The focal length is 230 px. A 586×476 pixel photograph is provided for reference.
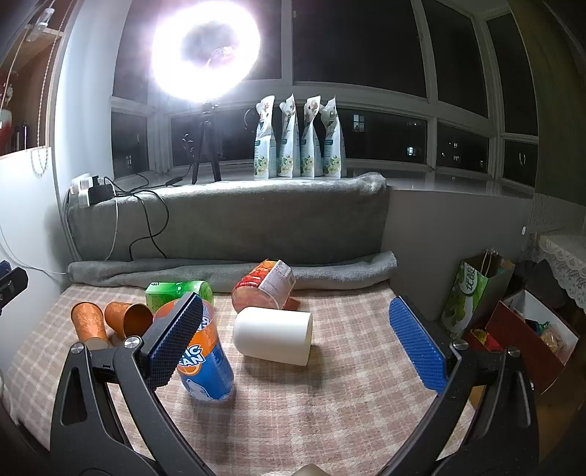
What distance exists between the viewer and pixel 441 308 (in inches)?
22.99

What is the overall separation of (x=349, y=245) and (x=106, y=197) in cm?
59.7

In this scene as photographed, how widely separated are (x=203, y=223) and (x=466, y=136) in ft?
5.52

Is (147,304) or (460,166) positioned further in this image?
(460,166)

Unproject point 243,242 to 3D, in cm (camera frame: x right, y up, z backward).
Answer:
(-10.2, -2.3, -45.1)

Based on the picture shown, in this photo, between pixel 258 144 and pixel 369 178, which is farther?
pixel 258 144

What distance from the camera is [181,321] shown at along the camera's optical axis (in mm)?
85

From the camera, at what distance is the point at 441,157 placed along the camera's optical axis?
3.870ft

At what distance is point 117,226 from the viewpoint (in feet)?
1.36

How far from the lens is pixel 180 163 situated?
3.706 ft

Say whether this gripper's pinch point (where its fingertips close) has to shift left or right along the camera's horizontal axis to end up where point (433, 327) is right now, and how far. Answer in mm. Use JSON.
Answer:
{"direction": "right", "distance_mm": 57}

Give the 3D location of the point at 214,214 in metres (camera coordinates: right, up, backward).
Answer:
(-0.158, 0.034, -0.427)

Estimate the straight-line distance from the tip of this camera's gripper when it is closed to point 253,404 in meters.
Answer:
0.19

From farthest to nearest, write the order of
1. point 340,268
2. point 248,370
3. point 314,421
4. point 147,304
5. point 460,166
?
1. point 460,166
2. point 340,268
3. point 147,304
4. point 248,370
5. point 314,421

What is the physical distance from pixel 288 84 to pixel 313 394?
1.23m

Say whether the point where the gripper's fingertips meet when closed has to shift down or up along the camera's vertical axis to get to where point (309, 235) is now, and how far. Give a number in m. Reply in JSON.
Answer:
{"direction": "up", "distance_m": 0.028}

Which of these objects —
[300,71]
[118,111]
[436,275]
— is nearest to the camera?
[436,275]

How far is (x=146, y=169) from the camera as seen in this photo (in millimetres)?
1001

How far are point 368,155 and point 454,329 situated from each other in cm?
101.1

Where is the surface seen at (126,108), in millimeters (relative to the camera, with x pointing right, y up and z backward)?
(-744, 546, -684)

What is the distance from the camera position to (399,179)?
1212 mm

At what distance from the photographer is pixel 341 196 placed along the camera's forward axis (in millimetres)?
432

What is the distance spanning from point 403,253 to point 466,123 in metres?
1.36

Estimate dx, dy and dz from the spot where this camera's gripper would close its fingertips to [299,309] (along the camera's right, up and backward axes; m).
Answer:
(0.007, -0.102, -0.255)

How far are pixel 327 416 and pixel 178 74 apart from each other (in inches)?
27.64

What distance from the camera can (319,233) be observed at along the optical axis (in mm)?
456

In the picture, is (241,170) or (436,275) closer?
(436,275)
